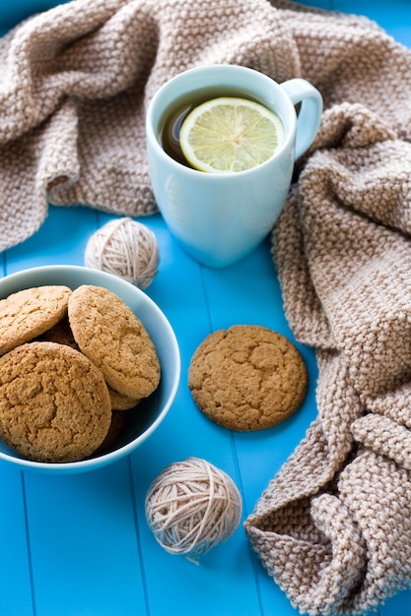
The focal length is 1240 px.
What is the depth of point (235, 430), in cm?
71.8
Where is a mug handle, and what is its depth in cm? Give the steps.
Position in the image: (305, 112)
Edges: (302, 79), (306, 151)
Apparent span = sqrt((306 - 302)**2 + (151 - 79)**2) = 72 px
Actual span ~ 4.3 cm
Distance = focal length * actual span / apparent span = 1240 * 4.3 / 72 = 74.1 cm
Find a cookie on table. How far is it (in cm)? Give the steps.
Position in the image: (247, 378)
Edges: (188, 373), (307, 382)
Apparent span = sqrt((307 - 188)**2 + (382 - 373)**2) = 119 px
Actual span ~ 6.9 cm
Distance = focal length * actual span / apparent span = 1240 * 6.9 / 119 = 71.9 cm
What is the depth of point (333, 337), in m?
0.726
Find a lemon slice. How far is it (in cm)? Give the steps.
Position in the image: (230, 135)
Edges: (179, 141), (283, 129)
Apparent span = sqrt((283 - 179)**2 + (141 - 129)**2) = 105 px
Actual span ~ 6.1 cm
Distance = focal length * actual span / apparent span = 1240 * 6.1 / 105 = 72.0 cm
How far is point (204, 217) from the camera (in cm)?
71.8
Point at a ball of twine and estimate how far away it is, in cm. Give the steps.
Position in the image: (192, 508)
Edges: (172, 553), (211, 464)
Apparent span = sqrt((211 - 172)**2 + (553 - 464)**2) = 97 px
Actual span ~ 5.2 cm
Distance = focal length * actual span / apparent span = 1240 * 5.2 / 97 = 66.5 cm
